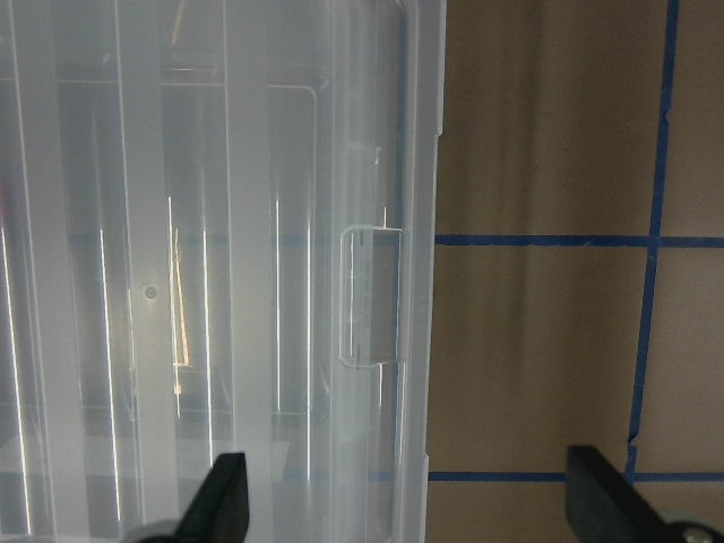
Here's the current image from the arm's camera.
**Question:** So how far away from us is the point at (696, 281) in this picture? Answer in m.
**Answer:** 0.493 m.

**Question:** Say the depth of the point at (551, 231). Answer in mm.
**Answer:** 485 mm.

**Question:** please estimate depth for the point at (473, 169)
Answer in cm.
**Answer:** 47.6 cm.

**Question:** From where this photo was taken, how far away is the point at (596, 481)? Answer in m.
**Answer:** 0.125 m.

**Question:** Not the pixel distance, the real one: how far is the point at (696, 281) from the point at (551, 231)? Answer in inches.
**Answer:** 5.8 in.

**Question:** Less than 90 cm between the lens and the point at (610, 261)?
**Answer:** Yes.

